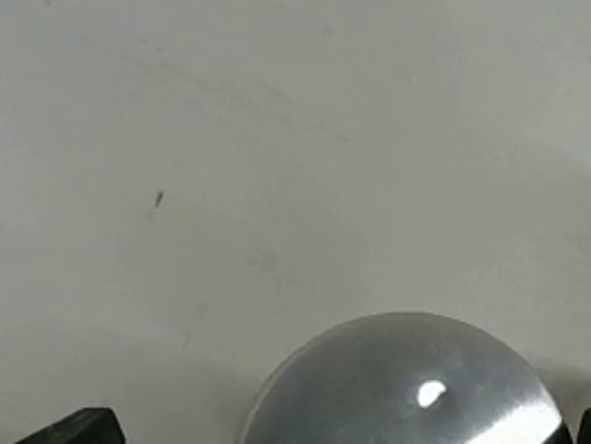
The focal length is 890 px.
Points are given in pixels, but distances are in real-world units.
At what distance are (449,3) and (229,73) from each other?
0.279 ft

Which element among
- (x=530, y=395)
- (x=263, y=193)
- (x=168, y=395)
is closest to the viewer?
(x=530, y=395)

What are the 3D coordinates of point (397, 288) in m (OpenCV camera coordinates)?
(0.035, 0.023, 0.301)

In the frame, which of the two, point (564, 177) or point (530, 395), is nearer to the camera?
point (530, 395)

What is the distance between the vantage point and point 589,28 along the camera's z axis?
331 mm

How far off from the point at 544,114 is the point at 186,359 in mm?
154

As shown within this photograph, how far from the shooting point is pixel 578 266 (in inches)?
11.94

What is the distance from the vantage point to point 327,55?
0.326 metres

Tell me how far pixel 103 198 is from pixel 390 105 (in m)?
0.105

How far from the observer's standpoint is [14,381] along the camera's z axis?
291mm

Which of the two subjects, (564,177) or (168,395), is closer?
(168,395)

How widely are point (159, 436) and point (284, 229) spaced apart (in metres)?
0.081

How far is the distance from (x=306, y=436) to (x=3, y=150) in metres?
0.212

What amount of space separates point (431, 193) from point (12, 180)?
5.63 inches

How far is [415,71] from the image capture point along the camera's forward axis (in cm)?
32.5

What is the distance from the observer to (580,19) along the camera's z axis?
33.2cm

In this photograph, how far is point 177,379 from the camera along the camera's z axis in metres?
0.291

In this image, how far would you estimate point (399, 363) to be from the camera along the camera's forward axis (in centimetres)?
14.0

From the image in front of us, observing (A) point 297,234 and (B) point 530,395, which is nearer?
(B) point 530,395

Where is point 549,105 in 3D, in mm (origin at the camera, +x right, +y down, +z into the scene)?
(92, -42, 321)

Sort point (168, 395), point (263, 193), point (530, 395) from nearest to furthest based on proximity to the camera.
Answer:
point (530, 395) < point (168, 395) < point (263, 193)

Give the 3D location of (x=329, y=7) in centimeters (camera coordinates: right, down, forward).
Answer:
(1.3, -7.7, 33.2)

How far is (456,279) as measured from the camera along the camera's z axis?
30.2cm
